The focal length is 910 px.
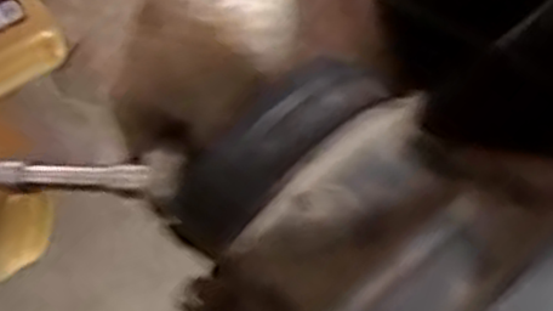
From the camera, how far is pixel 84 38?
0.78m

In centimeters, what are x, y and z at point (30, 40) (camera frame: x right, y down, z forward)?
(-20.3, -9.5, 73.7)

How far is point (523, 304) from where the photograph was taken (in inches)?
9.43

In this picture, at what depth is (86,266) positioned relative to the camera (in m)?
0.71

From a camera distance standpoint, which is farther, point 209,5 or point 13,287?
point 13,287

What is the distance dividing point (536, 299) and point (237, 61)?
140 mm

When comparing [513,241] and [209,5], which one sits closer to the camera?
[513,241]

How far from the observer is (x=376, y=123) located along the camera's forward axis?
0.897 feet

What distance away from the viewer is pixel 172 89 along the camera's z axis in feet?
1.14

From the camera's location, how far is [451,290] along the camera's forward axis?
245 mm

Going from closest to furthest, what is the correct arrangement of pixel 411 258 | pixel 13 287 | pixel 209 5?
1. pixel 411 258
2. pixel 209 5
3. pixel 13 287

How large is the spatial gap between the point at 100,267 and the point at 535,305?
51.3 cm

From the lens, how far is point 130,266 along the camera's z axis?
0.71 metres

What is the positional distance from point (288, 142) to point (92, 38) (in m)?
0.55

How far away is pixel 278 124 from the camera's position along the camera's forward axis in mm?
270

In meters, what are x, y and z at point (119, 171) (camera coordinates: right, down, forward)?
(-0.065, 0.007, 0.375)

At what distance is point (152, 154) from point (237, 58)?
0.06 m

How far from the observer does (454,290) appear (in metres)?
0.24

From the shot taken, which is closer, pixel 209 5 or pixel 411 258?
pixel 411 258

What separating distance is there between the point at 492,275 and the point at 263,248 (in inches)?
2.52

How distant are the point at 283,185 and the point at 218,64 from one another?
0.09 m

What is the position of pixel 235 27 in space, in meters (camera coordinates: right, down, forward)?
(-0.015, -0.047, 0.332)

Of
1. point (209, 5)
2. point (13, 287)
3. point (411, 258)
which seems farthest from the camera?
point (13, 287)
